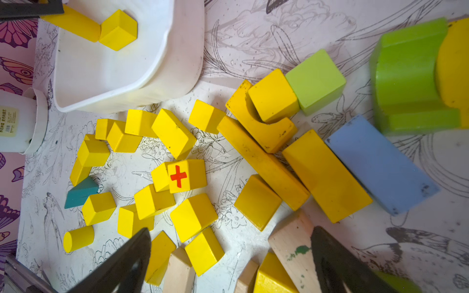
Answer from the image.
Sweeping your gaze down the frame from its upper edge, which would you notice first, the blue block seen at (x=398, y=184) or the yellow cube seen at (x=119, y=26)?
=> The yellow cube
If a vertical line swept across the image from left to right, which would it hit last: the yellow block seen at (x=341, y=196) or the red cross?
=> The yellow block
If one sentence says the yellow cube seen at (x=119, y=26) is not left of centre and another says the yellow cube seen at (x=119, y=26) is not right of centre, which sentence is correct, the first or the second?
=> The second
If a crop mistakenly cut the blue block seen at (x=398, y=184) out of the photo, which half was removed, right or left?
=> Right
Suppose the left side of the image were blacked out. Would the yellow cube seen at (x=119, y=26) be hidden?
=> Yes
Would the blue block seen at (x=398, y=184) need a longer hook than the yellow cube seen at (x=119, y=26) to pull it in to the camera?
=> No
